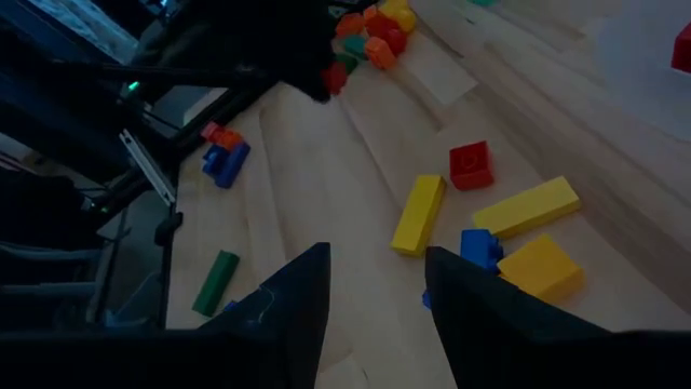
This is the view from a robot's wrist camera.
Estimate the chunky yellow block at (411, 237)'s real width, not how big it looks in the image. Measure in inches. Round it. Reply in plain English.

To grasp the chunky yellow block at (411, 237), the gripper must open about 1 in.

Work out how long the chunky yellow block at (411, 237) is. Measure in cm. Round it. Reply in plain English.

The estimate for the length of the chunky yellow block at (411, 237) is 8 cm.

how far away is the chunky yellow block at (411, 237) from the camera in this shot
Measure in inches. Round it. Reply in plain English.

From where the picture was taken, the chunky yellow block at (411, 237) is about 12 in away.

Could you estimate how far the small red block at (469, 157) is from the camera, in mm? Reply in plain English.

The small red block at (469, 157) is at a depth of 298 mm.

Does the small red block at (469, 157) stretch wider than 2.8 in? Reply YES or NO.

NO

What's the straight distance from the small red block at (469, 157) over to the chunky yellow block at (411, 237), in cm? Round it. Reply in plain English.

The estimated distance from the chunky yellow block at (411, 237) to the small red block at (469, 157) is 8 cm.

